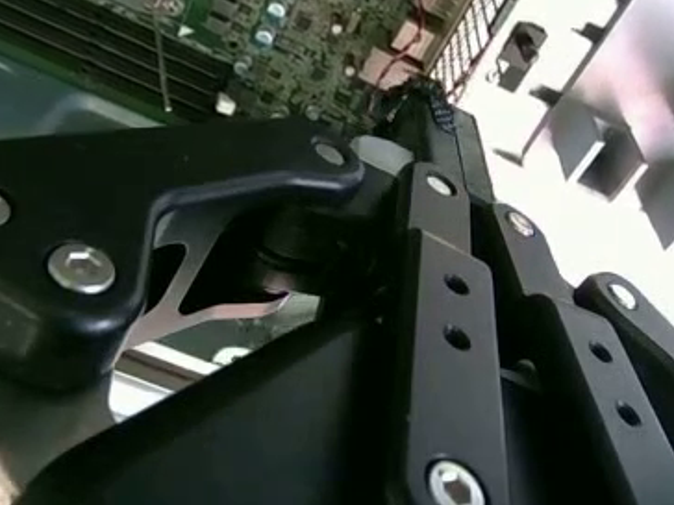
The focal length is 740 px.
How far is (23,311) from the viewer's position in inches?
2.80

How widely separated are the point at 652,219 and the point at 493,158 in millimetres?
94

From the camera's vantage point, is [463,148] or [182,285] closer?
[182,285]

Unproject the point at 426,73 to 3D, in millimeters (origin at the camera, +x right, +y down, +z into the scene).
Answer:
(40, -80, 318)

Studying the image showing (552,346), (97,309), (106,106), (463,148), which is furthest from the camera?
(106,106)

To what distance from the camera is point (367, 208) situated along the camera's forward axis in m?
0.115

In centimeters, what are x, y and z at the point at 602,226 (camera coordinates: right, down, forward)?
(15.6, -1.5, 42.2)

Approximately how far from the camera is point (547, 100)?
377 mm

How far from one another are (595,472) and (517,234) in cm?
5.1

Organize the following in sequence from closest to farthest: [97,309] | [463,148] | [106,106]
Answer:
1. [97,309]
2. [463,148]
3. [106,106]

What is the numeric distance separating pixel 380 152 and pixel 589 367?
0.193ft

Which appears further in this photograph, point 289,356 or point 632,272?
point 632,272

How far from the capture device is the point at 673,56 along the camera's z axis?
1.148 feet

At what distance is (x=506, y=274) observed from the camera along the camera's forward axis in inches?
4.44

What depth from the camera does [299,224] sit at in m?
0.110

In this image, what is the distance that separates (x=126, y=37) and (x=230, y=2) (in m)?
0.057

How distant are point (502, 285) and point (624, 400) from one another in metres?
0.029

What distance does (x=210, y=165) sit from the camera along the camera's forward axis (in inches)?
3.91

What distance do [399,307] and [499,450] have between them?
0.86 inches

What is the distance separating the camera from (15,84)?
0.356 metres

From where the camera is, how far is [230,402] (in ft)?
0.242

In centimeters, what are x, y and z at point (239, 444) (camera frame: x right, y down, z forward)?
(-0.9, 1.8, 7.0)

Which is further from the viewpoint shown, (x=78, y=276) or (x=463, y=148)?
(x=463, y=148)
